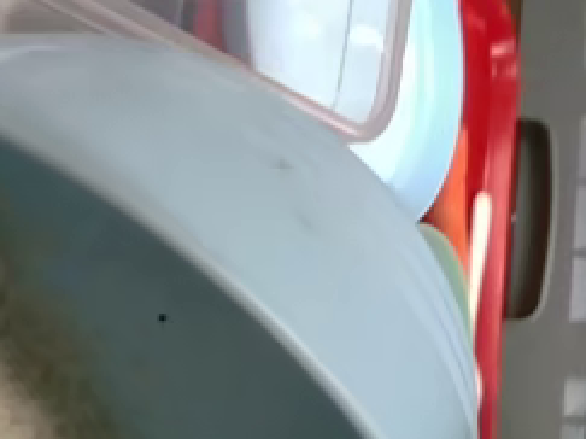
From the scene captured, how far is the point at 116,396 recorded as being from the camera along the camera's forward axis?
13.4 cm

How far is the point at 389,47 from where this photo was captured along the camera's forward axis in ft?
0.69

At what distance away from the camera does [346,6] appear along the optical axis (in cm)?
21.9

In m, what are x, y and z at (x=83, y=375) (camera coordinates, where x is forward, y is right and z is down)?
(0.133, -0.032, 0.024)

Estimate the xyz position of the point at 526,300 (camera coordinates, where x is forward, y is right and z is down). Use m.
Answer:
(0.535, 0.165, 0.057)

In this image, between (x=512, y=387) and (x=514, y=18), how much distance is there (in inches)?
10.69

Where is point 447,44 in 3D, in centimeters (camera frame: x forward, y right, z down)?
(42.9, 8.6, -9.8)

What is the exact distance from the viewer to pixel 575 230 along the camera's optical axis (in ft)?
1.71

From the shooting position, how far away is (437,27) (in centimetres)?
42.5

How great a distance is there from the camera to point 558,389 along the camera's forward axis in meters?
0.51

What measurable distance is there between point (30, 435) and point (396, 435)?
0.261 ft

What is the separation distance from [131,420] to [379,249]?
0.06 metres

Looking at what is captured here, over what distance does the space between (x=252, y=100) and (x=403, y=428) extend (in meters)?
0.05

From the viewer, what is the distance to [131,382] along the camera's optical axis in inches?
5.22

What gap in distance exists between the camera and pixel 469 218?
494mm

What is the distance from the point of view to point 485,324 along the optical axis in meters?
0.49
